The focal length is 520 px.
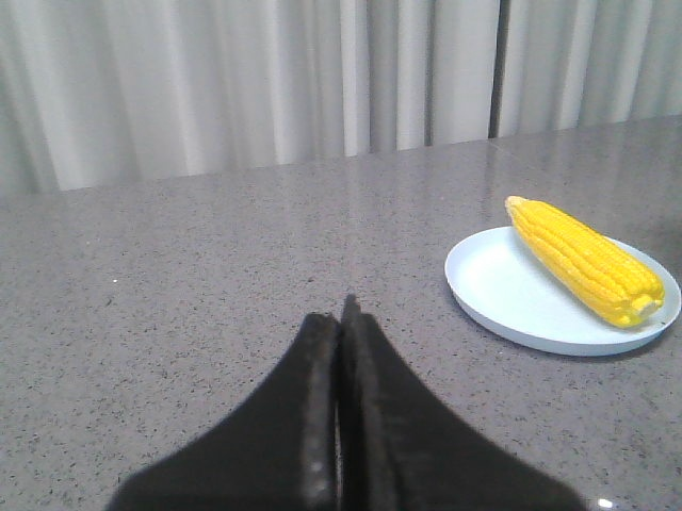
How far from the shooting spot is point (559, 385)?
0.356m

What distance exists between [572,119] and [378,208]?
464mm

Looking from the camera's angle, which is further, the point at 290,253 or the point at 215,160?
the point at 215,160

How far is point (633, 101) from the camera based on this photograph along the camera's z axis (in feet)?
2.993

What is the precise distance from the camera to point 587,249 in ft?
1.403

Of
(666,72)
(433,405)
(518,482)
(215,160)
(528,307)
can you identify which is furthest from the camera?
(666,72)

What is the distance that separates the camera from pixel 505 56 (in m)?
0.823

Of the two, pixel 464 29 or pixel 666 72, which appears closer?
pixel 464 29

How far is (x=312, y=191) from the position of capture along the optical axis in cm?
68.9

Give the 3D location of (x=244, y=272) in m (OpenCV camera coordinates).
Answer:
(-0.095, 0.039, 0.509)

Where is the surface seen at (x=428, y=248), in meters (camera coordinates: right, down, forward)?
(0.089, 0.017, 0.536)

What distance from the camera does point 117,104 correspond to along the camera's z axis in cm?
72.8

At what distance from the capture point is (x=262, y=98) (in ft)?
2.496

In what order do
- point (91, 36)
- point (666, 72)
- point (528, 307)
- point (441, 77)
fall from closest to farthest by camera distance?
point (528, 307) → point (91, 36) → point (441, 77) → point (666, 72)

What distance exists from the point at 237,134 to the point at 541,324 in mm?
536

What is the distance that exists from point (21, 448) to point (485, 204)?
505mm

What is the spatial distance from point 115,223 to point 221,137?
0.705 ft

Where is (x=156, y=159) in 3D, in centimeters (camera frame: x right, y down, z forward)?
(-27.1, -10.6, 76.6)

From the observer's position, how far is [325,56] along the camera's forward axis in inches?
30.07

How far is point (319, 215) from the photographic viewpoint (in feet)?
2.033

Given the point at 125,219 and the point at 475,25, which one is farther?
the point at 475,25

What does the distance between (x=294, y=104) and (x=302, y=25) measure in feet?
0.358

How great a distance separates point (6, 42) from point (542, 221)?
0.672 meters
